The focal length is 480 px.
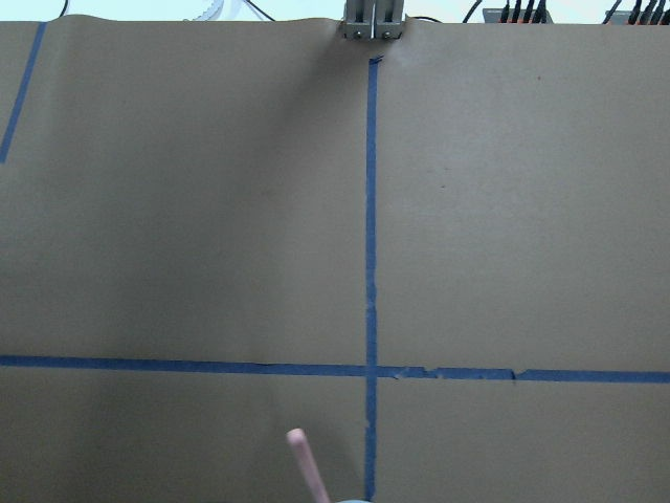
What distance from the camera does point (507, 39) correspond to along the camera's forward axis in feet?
1.834

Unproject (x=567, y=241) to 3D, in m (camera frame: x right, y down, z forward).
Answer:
(0.226, -0.008, 0.473)

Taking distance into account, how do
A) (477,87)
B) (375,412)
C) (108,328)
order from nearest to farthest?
1. (375,412)
2. (108,328)
3. (477,87)

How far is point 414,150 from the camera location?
0.512 metres

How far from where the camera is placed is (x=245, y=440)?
419 mm

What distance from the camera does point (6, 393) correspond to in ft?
1.436

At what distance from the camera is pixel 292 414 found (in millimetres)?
425

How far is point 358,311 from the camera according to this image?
45.5cm

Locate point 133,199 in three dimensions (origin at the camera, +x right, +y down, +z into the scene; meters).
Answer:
(-0.210, -0.052, 0.500)

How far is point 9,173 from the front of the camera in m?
0.515

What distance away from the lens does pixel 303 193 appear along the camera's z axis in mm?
498

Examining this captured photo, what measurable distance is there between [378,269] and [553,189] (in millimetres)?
199

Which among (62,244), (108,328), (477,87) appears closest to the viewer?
(108,328)

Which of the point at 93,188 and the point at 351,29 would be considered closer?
the point at 93,188

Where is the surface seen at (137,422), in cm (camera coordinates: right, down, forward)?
(-17.5, 15.2, 42.6)

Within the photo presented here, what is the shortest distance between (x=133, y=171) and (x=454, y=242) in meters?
0.341

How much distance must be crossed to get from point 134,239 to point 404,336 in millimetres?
283

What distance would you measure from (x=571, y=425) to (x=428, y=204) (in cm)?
23.7

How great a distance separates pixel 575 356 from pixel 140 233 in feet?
1.413

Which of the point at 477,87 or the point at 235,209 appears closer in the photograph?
the point at 235,209

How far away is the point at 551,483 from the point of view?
0.402 meters

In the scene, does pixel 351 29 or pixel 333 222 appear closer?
pixel 333 222

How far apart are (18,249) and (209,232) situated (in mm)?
194
